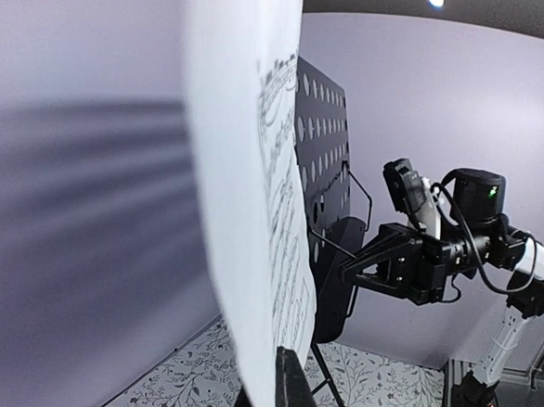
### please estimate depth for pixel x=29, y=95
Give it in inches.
14.3 inches.

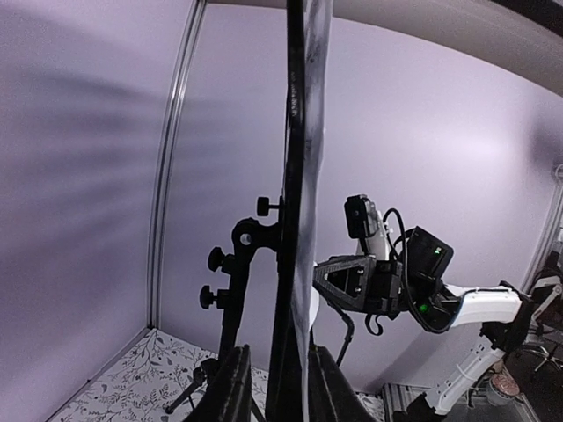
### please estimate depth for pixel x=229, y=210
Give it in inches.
28.8 inches.

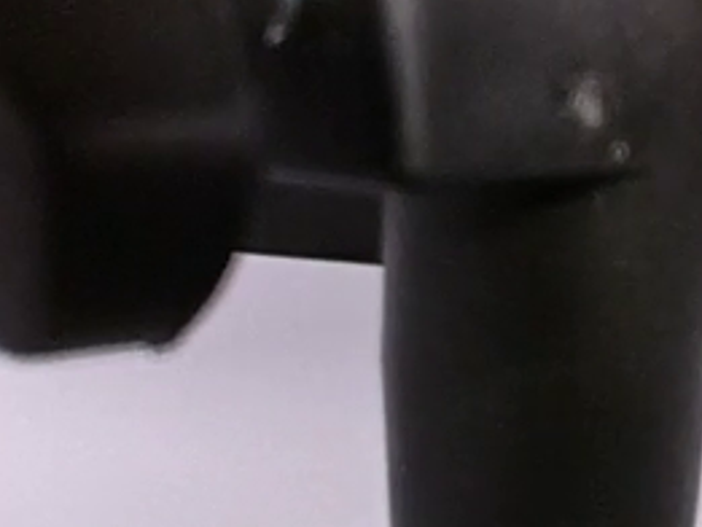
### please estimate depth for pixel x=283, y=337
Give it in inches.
22.7 inches.

